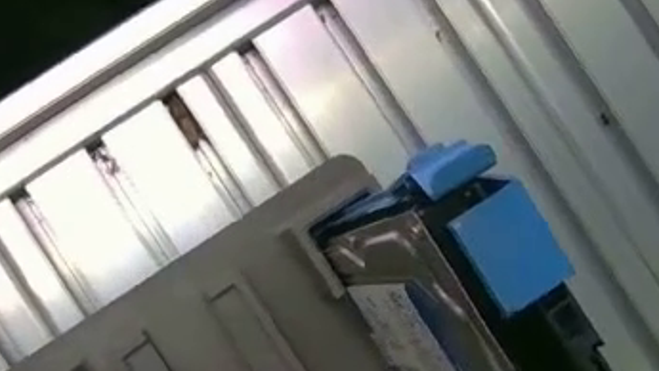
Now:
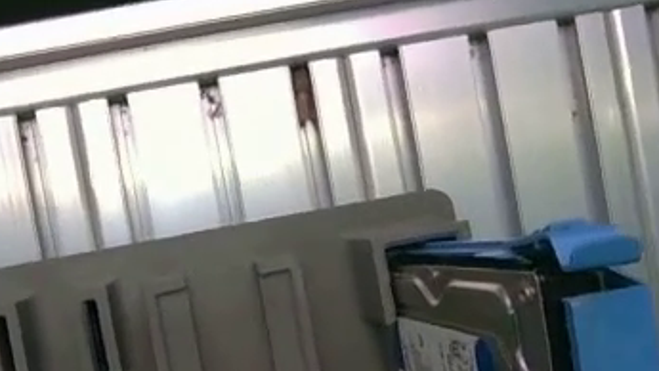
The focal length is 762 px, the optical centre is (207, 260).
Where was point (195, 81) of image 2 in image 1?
[83, 147]
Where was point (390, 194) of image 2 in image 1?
[300, 175]
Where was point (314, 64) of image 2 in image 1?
[182, 87]
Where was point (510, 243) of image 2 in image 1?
[391, 189]
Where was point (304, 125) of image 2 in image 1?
[198, 146]
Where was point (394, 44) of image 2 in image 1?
[247, 40]
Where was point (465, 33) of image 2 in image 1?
[307, 3]
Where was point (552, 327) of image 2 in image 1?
[449, 253]
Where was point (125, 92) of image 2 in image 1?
[23, 185]
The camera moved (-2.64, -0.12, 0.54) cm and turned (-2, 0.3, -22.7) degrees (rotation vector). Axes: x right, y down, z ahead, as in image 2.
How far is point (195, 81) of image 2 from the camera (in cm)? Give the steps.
Match in image 1: (83, 147)
Lens distortion: small
With the camera's turn undone = (83, 147) rotated by (2, -0.3, 22.7) degrees = (137, 80)
Disparity in x = 137 − 195 = -58 px
Pixels from centre = 137 − 207 = -70 px
Depth = (focal length × move right − pixels from centre × move ahead) ÷ disparity = (762 × (-2.64) − (-70) × 0.54) ÷ (-58) = (-2011.68 − (-37.8)) ÷ (-58) = -1973.88 ÷ (-58) = 34.0 cm
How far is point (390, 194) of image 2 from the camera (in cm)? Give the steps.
Match in image 1: (300, 175)
Lens distortion: small
With the camera's turn undone = (300, 175) rotated by (2, -0.3, 22.7) degrees = (327, 191)
Disparity in x = 327 − 390 = -63 px
Pixels from centre = 327 − 207 = 120 px
Depth = (focal length × move right − pixels from centre × move ahead) ÷ disparity = (762 × (-2.64) − 120 × 0.54) ÷ (-63) = (-2011.68 − 64.8) ÷ (-63) = -2076.48 ÷ (-63) = 33.0 cm
